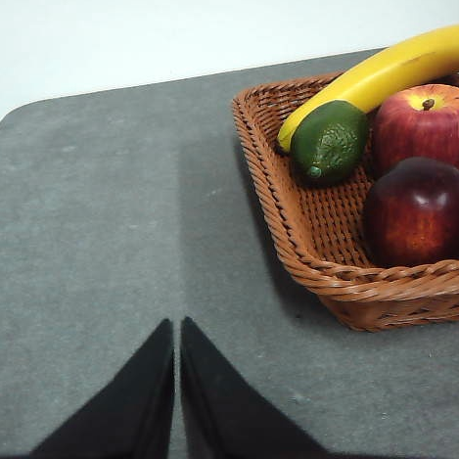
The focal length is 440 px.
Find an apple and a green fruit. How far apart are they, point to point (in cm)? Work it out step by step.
Apple: at (430, 120), depth ≈ 30.0 cm
Green fruit: at (330, 138), depth ≈ 33.5 cm
Offset across the image ≈ 5.5 cm
Depth offset = 33.5 - 30.0 = 3.5 cm
Straight-line distance = √(offset across the image² + depth offset²) = √(5.5² + 3.5²) = 6.5 cm
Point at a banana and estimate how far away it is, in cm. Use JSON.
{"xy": [436, 53], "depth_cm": 36.2}
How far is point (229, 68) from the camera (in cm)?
69.9
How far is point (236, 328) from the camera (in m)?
0.270
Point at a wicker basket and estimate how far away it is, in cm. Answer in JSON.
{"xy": [314, 226], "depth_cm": 32.5}
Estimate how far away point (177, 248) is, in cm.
34.5
